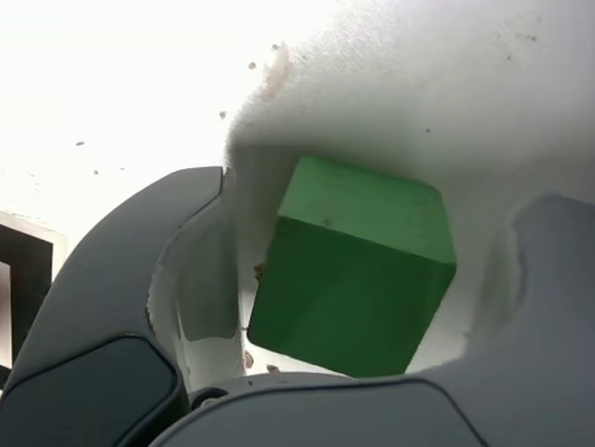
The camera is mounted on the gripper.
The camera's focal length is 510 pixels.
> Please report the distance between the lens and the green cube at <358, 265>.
11.3cm
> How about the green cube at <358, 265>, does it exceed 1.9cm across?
Yes
